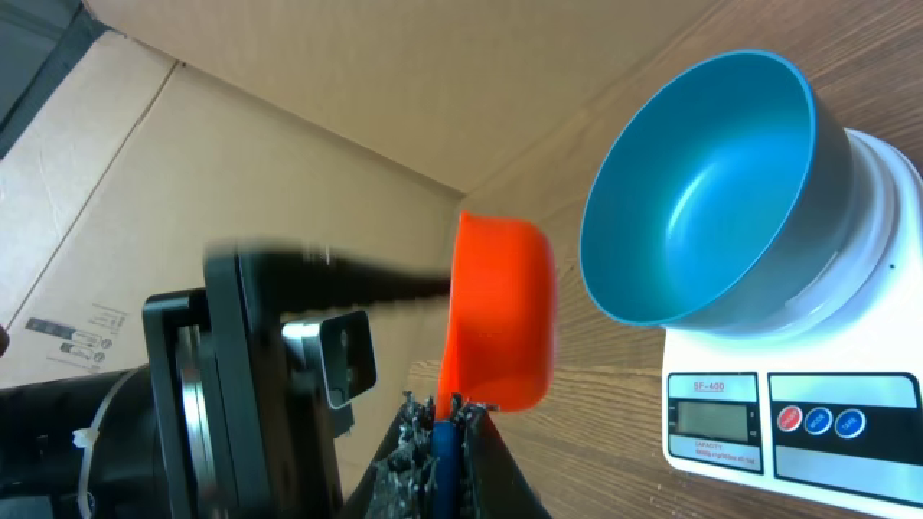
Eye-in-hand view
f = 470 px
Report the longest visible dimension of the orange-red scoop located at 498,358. 5.1cm.
